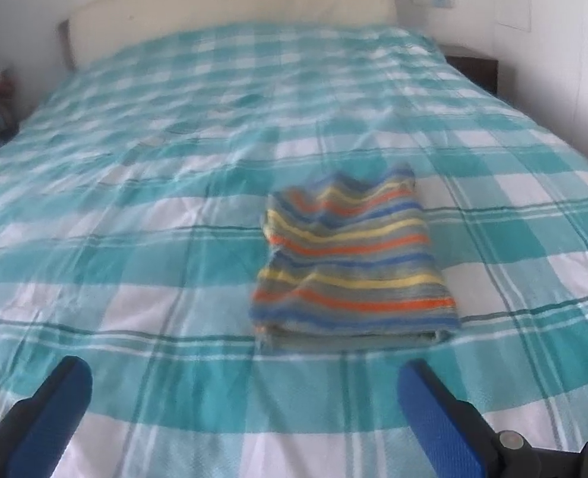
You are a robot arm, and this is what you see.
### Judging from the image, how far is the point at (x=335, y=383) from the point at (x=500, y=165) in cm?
44.1 centimetres.

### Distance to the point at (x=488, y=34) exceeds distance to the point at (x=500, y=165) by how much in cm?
112.1 centimetres.

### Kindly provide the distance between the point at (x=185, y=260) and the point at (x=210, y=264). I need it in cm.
3.4 centimetres.

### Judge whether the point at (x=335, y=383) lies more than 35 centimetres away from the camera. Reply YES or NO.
NO.

